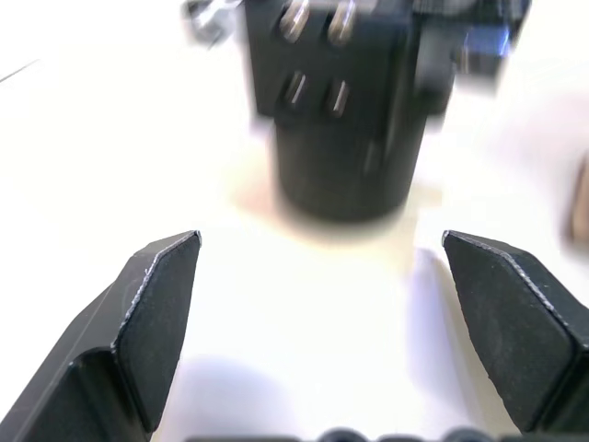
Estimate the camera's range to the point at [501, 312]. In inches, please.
The estimated depth of the point at [501, 312] from the camera is 2.8in.
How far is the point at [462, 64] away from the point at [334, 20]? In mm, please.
The vector from the point at [462, 64] to the point at [334, 20] has a length of 26mm.
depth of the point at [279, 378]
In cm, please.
The estimated depth of the point at [279, 378] from the camera is 8.4cm.
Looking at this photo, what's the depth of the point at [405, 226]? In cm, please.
In camera coordinates, the point at [405, 226] has a depth of 11.8cm.
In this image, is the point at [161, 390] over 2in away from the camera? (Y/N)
Y.
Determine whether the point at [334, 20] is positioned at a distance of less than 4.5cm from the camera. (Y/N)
N.
